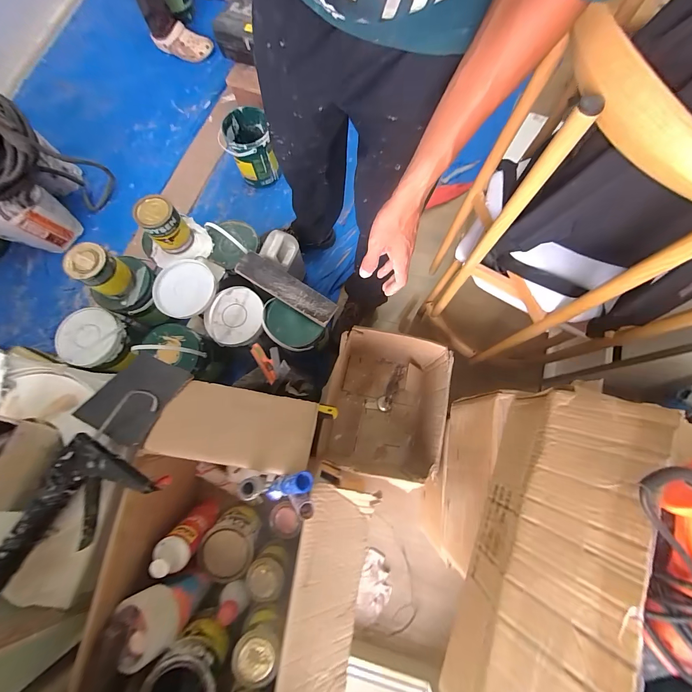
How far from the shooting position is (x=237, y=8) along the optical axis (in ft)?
3.66

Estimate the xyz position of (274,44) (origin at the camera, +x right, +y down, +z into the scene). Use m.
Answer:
(-0.112, -0.471, 0.485)

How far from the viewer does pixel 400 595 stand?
91.5 cm

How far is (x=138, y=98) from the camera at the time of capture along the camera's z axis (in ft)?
5.26

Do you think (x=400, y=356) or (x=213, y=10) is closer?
(x=400, y=356)

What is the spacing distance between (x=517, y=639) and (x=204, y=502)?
612 millimetres

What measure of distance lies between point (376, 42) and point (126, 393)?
0.63 meters

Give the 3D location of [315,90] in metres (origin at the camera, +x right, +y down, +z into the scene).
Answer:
(-0.048, -0.402, 0.489)

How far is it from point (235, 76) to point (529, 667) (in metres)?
1.69

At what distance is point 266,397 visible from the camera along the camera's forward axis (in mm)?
589

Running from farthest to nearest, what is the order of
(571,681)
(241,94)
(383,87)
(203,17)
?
(203,17), (241,94), (383,87), (571,681)

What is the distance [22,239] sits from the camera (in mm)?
1177

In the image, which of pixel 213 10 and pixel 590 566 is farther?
pixel 213 10

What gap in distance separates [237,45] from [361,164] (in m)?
1.04

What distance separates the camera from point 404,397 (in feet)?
3.44

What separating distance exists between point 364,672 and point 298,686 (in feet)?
1.72

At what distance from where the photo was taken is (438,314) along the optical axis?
3.109ft

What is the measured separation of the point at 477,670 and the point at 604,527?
232 mm

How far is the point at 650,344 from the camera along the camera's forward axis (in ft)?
2.48

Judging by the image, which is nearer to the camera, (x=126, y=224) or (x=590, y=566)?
(x=590, y=566)

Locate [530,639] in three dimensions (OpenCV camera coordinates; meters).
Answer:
(0.189, 0.301, 0.319)

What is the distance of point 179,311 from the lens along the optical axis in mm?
870

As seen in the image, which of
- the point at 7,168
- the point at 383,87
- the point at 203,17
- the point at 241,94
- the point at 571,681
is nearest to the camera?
the point at 571,681
